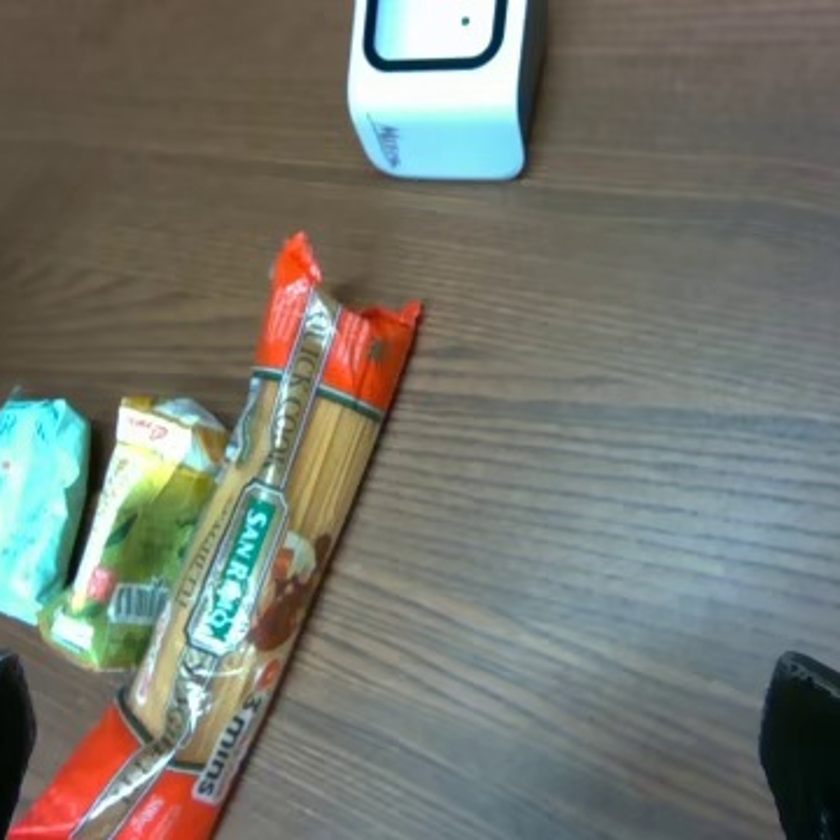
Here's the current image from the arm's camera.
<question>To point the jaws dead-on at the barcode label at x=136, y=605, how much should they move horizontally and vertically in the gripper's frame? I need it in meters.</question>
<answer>Shift 0.129 meters left and 0.171 meters down.</answer>
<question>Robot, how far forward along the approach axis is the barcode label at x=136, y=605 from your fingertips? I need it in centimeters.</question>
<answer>Around 23.1 centimeters to go.</answer>
